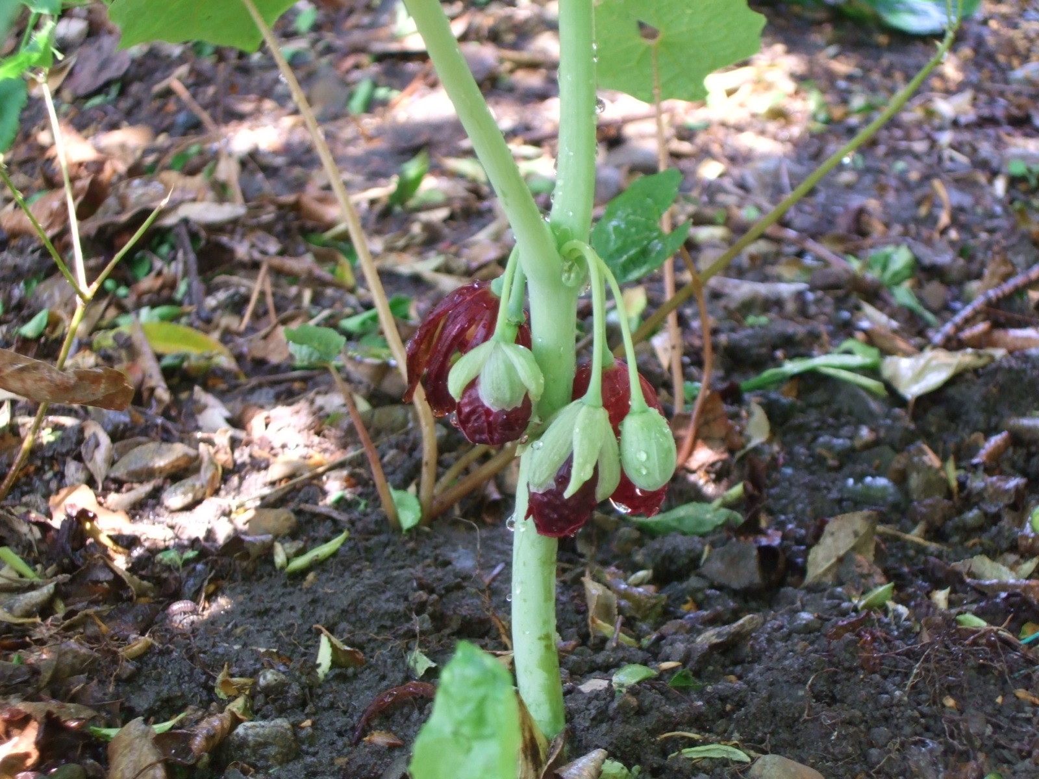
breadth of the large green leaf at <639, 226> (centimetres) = 3
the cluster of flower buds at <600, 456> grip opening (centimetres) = 5
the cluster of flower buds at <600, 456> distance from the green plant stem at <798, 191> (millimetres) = 215
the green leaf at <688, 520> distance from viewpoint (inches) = 23
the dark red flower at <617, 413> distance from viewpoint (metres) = 0.41
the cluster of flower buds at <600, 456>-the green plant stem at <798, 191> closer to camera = cluster of flower buds
